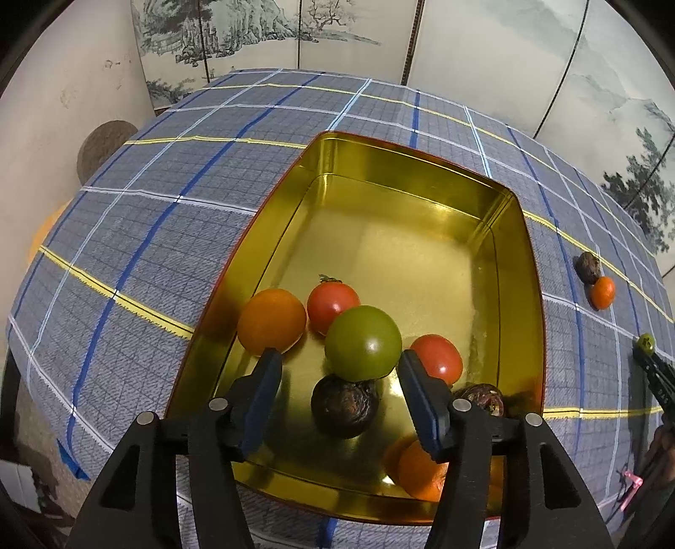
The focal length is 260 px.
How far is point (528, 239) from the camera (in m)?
0.15
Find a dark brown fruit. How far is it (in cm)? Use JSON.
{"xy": [343, 406], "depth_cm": 11.5}
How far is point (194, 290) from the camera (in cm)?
16.3
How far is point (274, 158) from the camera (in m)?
0.24
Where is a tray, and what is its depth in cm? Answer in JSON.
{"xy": [430, 241], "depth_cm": 19.8}
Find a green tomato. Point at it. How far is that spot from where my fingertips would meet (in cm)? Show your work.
Where the fingertips would meet: pixel (337, 352), depth ≈ 13.1 cm
Green tomato: pixel (364, 346), depth ≈ 10.1 cm
Ahead = object depth - fingertip depth = 10.1 - 13.1 = -3.0 cm
Right of the fingertips ≈ 1.1 cm
Down from the fingertips ≈ -1.1 cm
Distance = √(ahead² + right² + down²) = √((-3.0)² + 1.1² + (-1.1)²) = 3.4 cm
